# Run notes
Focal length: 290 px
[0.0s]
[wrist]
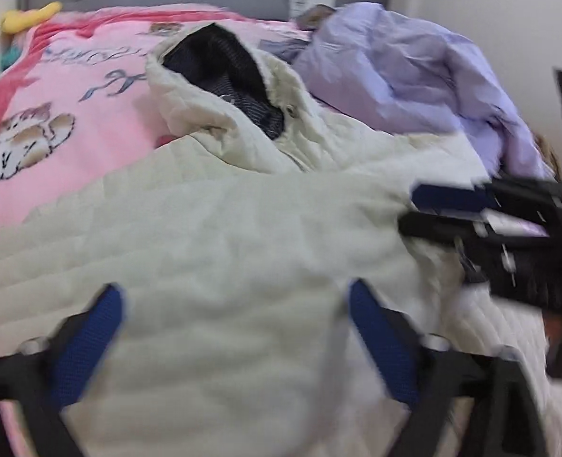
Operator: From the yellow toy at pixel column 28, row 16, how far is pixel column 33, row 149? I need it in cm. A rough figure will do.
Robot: 111
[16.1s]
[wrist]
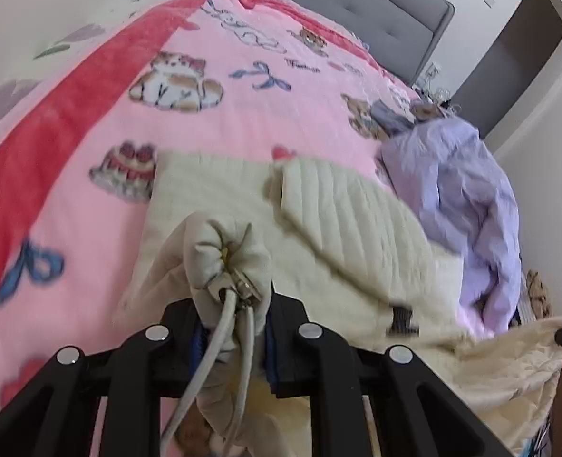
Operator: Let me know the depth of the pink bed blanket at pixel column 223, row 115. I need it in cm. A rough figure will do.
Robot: 52
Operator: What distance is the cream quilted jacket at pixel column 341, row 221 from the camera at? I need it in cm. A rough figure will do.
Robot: 39
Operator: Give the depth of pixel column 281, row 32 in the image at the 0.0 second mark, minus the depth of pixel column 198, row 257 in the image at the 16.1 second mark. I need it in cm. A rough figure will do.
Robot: 91
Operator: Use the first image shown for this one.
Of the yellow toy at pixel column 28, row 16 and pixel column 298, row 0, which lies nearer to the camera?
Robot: yellow toy at pixel column 28, row 16
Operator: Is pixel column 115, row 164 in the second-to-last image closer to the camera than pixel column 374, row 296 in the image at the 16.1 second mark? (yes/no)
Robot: Yes.
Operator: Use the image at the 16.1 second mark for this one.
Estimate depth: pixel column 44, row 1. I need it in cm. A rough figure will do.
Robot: 36
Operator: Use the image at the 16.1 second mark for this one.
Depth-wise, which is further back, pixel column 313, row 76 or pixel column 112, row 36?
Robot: pixel column 313, row 76
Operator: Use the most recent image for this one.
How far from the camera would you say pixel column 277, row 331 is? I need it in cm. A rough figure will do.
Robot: 8
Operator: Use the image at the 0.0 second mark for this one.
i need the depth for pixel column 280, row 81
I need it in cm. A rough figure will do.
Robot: 41
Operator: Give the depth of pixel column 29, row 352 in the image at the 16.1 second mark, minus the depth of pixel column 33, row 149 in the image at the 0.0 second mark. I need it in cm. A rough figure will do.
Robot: -10
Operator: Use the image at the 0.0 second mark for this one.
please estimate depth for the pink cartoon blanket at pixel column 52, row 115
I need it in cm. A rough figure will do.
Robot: 36
